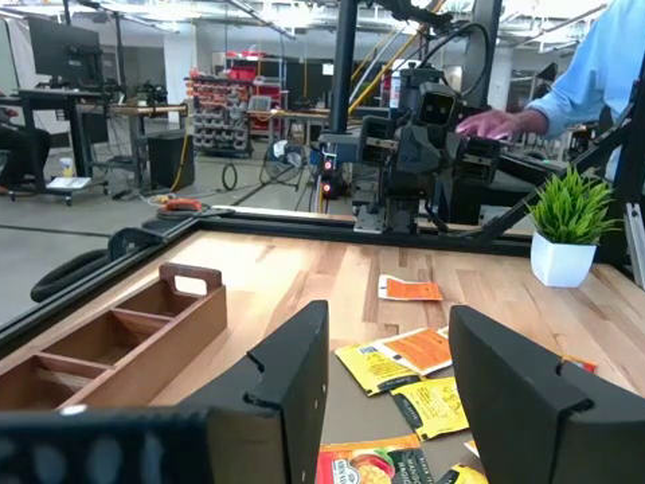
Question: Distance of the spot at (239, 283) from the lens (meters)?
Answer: About 0.55 m.

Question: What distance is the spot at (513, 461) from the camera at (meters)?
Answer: It's roughly 0.07 m from the lens.

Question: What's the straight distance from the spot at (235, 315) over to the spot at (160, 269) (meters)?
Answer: About 0.09 m apart.

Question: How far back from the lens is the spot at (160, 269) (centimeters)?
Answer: I'd estimate 46 cm.

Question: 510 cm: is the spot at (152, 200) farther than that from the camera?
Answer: no

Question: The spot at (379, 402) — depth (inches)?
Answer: Around 13 in.

